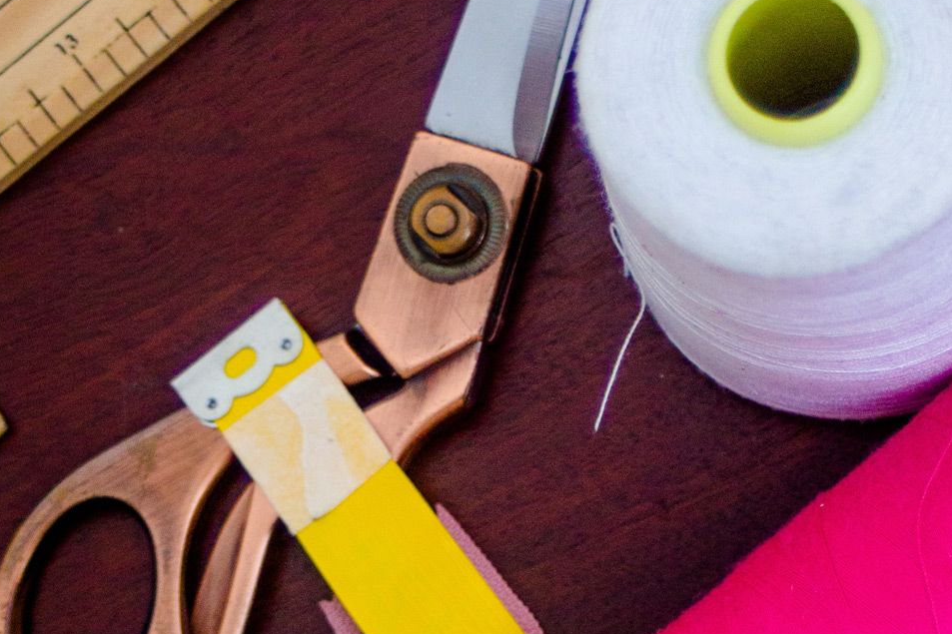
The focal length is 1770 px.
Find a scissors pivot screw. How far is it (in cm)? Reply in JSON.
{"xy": [451, 222], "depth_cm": 27.5}
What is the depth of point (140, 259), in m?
0.296
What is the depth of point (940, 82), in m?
0.215
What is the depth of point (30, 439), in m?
0.297
